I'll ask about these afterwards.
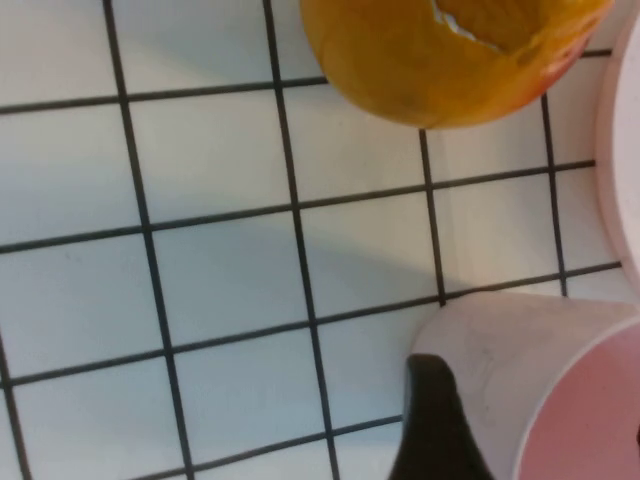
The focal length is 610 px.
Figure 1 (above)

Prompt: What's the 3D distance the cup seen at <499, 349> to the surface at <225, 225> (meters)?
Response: That's roughly 0.09 m.

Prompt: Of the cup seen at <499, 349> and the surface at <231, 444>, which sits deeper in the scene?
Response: It's the surface at <231, 444>.

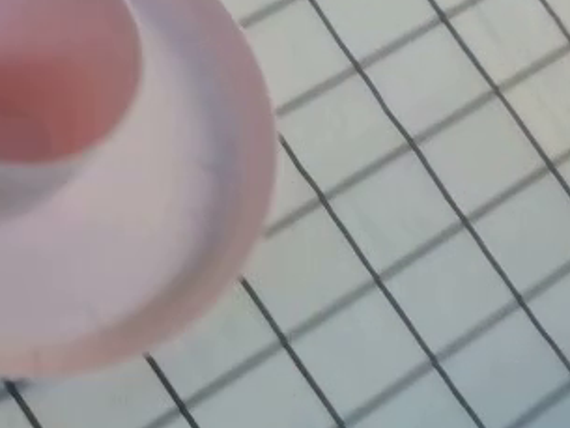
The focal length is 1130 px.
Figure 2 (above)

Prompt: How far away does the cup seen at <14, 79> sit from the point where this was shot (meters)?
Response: Somewhere near 0.40 m.

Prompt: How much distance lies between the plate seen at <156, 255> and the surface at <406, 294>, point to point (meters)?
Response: Close to 0.10 m.

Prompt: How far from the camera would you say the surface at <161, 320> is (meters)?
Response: Depth: 0.40 m.

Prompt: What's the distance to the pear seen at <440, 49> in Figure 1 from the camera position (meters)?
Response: The depth is 0.14 m.

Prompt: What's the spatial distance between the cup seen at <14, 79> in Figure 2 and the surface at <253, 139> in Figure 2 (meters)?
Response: About 0.09 m.

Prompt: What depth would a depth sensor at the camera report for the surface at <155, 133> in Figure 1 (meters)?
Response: It's roughly 0.19 m from the lens.

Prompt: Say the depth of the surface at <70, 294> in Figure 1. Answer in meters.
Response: About 0.19 m.

